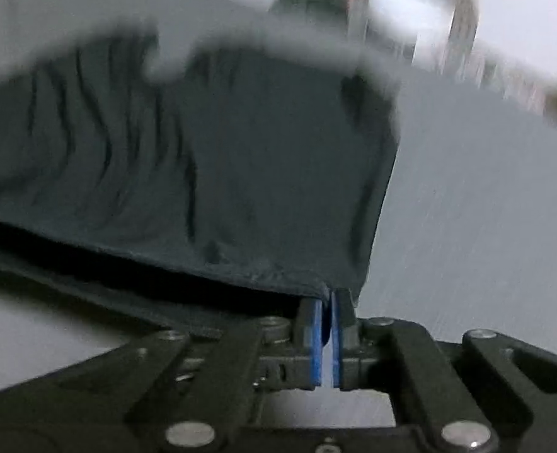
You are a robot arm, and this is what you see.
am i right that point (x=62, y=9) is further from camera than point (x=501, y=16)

no

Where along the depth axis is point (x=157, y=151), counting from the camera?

12.2 inches

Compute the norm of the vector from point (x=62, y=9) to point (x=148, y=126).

10.6 inches

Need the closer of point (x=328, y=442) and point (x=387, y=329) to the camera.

point (x=328, y=442)

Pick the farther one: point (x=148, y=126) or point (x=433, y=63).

point (x=433, y=63)

